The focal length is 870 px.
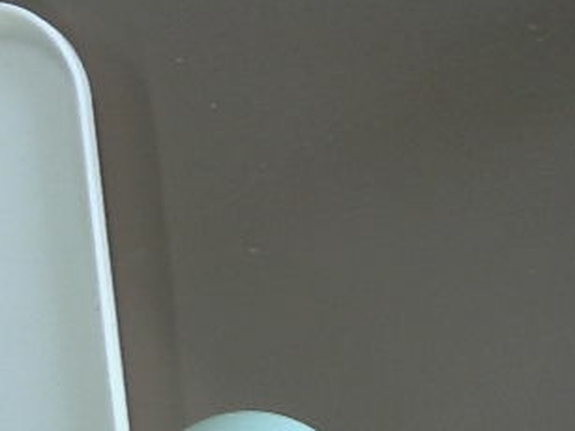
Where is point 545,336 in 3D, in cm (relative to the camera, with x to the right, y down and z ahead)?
(7.9, 3.7, 26.1)

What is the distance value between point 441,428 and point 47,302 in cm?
14.1

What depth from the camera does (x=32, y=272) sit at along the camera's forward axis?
307 mm

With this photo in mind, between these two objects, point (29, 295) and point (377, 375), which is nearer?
point (377, 375)

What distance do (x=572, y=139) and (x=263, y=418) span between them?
0.12 meters

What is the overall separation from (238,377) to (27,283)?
0.08 metres

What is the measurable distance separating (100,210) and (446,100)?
0.12 m

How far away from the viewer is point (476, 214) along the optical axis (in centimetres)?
26.4

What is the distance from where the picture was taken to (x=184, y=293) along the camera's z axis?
29.3 centimetres

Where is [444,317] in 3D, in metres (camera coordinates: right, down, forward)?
(0.049, 0.032, 0.269)

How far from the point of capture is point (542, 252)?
259mm

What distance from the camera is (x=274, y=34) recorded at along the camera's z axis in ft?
0.91

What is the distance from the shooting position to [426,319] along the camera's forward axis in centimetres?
27.1

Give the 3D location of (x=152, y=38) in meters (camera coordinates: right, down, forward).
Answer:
(-0.045, -0.059, 0.288)

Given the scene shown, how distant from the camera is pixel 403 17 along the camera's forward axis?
264 millimetres

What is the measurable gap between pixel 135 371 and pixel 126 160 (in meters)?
0.07

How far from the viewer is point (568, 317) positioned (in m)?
0.26

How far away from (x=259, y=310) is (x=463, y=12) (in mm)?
115

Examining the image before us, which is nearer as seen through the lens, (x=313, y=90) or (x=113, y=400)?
(x=313, y=90)

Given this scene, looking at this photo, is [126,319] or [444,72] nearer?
[444,72]

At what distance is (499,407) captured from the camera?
267 mm
